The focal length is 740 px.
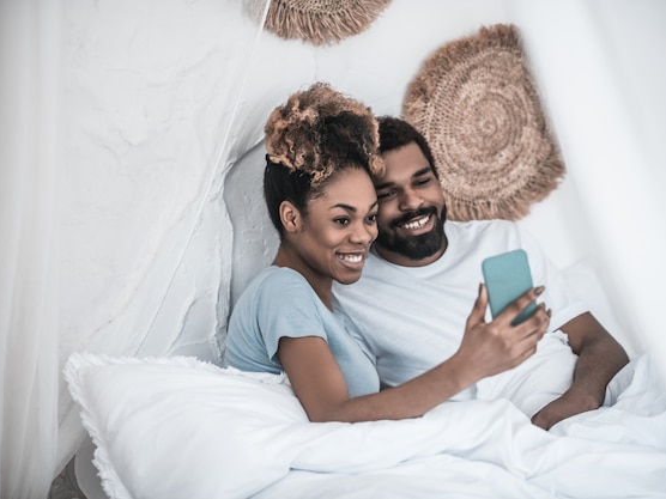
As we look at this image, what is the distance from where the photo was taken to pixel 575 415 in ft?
4.10

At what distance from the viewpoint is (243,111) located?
1507 mm

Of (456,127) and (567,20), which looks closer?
(567,20)

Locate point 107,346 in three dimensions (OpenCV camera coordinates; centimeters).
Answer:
(-35, 15, 116)

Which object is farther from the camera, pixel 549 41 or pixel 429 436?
pixel 429 436

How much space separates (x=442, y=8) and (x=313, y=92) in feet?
2.20

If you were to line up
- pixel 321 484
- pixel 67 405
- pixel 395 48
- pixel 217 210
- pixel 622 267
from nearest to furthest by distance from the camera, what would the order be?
1. pixel 622 267
2. pixel 321 484
3. pixel 67 405
4. pixel 217 210
5. pixel 395 48

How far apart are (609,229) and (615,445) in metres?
0.38

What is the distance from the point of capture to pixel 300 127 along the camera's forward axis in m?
1.29

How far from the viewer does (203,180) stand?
1.22 m

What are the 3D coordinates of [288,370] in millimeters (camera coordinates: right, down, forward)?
(-69, 186, 1146)

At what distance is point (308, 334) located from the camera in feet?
3.72

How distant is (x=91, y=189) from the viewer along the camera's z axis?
3.54 feet

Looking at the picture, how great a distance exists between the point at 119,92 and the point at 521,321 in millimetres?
652

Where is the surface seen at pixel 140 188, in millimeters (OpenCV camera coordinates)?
(-293, -93, 1141)

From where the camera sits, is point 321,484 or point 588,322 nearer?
point 321,484

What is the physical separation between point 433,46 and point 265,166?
0.65m

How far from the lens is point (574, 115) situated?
81 cm

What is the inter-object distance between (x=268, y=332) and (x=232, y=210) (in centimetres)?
43

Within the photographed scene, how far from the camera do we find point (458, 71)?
6.24 ft

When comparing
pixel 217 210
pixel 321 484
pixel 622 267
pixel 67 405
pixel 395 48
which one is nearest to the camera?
pixel 622 267

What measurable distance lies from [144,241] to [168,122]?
0.62 feet

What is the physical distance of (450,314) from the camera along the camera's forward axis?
153 centimetres
